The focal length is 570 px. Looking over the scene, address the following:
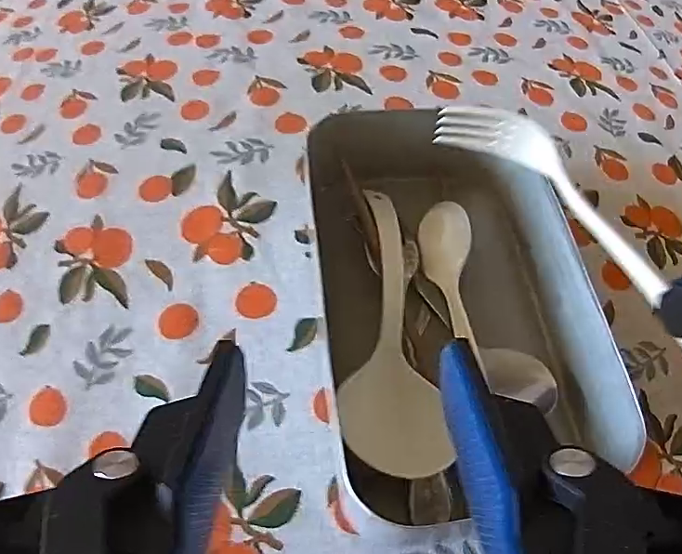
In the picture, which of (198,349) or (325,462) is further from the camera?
(198,349)

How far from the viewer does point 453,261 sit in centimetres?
27.6

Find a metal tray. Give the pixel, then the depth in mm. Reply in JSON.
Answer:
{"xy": [593, 313], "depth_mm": 237}

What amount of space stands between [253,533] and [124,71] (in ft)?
1.098

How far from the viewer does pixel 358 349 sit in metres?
0.275

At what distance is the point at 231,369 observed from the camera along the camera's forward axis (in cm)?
11.3

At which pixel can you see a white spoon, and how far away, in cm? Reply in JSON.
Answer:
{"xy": [447, 245], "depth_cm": 28.3}

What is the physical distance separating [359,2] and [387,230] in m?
0.278

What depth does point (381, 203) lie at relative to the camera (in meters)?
0.305

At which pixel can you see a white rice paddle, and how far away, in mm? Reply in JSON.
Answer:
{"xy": [389, 399], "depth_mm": 238}

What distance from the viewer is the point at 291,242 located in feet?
1.017

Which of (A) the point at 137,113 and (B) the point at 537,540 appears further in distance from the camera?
(A) the point at 137,113

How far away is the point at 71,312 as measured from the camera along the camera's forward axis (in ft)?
0.905

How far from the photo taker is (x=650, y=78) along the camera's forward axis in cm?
43.0

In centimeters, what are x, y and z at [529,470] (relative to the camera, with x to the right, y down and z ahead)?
(2.9, 3.1, 8.2)

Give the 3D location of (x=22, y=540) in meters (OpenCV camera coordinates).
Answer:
(-0.047, 0.041, 0.070)

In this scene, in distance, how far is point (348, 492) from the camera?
0.186m

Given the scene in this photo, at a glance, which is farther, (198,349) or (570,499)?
(198,349)

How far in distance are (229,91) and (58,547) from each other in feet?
1.180

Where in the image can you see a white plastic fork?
[519,147]
